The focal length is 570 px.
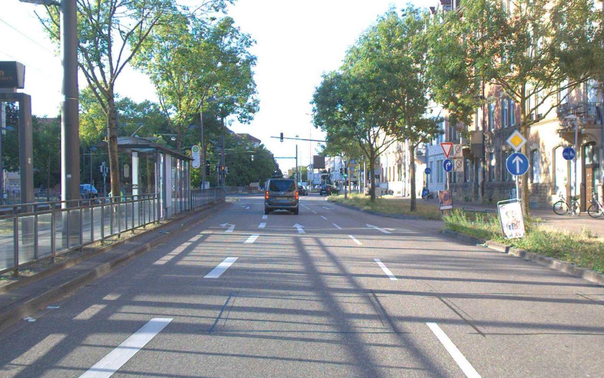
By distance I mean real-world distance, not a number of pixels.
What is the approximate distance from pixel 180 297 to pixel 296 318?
2037mm

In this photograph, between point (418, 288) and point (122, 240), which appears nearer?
point (418, 288)

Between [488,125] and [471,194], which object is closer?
[488,125]

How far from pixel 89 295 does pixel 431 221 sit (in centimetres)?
1946

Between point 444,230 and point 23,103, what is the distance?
47.3 ft

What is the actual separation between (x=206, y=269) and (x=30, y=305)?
4.05 metres

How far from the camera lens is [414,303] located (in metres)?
7.80

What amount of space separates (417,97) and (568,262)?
16.7 meters

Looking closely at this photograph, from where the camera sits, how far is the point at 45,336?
6.03 meters

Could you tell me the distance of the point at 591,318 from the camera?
6.97 meters

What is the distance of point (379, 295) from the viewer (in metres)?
8.35

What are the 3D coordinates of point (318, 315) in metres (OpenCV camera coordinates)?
(0.21, 1.47, 6.99)

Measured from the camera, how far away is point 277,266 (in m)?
11.1

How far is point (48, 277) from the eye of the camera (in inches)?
345

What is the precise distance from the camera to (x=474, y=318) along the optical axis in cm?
702

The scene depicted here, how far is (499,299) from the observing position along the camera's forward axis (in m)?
8.11

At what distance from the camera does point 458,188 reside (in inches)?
1912

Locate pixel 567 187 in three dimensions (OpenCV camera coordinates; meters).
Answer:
(14.51, -0.06, 31.03)

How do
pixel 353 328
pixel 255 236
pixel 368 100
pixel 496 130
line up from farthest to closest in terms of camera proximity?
pixel 496 130 → pixel 368 100 → pixel 255 236 → pixel 353 328

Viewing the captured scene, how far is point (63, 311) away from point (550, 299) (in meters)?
6.60

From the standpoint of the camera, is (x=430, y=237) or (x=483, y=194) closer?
(x=430, y=237)

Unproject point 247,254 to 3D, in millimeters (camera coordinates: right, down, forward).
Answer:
(-1238, 1420, 13111)

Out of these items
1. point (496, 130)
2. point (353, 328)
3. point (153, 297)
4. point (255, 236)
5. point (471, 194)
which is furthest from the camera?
point (471, 194)
